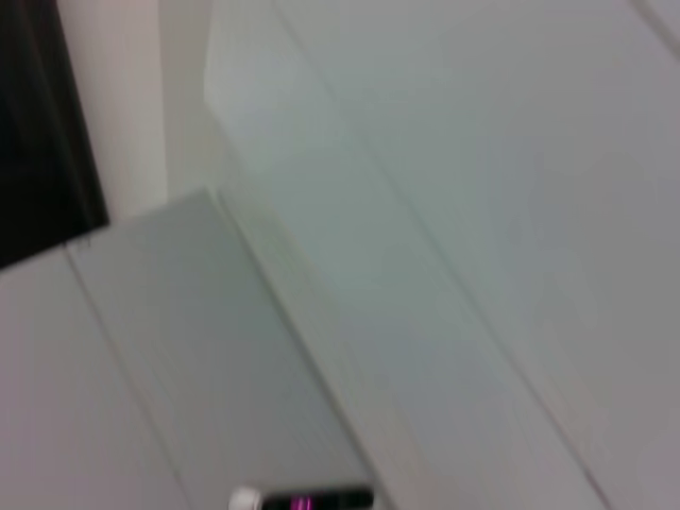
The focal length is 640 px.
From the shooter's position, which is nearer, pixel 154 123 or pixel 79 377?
pixel 79 377

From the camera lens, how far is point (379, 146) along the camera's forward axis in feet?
2.525

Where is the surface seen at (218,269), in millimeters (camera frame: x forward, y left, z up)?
(1457, 292, -26)

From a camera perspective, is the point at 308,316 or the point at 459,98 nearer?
the point at 459,98

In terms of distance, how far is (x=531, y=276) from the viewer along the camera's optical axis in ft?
2.078

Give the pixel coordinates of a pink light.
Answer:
(303, 499)

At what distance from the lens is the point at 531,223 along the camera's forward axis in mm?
601

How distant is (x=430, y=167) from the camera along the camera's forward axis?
2.292 feet

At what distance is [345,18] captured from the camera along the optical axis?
2.329 feet

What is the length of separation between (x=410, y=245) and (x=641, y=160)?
0.373 meters

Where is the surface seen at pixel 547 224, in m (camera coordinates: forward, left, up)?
(0.583, -0.181, 0.030)

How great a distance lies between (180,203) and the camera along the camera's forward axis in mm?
1494

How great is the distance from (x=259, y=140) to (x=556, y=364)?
2.061 feet

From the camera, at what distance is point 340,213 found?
94.9 cm

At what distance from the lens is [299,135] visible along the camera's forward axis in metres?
0.954

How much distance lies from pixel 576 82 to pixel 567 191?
0.096 metres

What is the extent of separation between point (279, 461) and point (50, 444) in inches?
18.21

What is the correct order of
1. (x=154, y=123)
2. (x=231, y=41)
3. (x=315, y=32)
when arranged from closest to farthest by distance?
(x=315, y=32) → (x=231, y=41) → (x=154, y=123)
